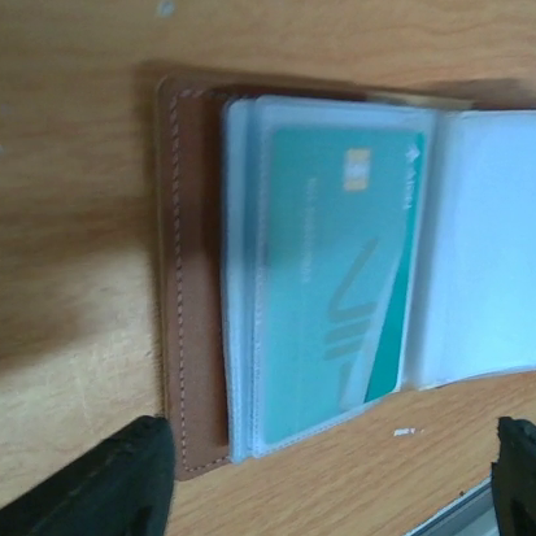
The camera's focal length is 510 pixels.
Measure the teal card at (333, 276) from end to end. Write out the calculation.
True span ~ 8.6 cm
Edges: (321, 425), (345, 129)
Span in pixels = sqrt((345 - 321)**2 + (425 - 129)**2) = 297 px
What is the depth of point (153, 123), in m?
0.11
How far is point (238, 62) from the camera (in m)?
0.12
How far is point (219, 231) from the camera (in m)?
0.12
